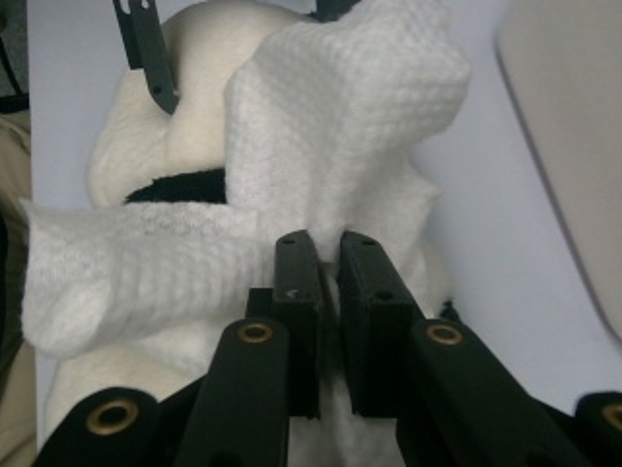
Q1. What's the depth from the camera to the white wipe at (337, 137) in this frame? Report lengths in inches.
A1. About 3.6 in

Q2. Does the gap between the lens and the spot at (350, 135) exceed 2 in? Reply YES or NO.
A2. YES

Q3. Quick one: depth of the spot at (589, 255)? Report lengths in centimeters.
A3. About 25.1 cm

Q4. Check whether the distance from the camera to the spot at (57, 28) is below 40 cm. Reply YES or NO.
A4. YES

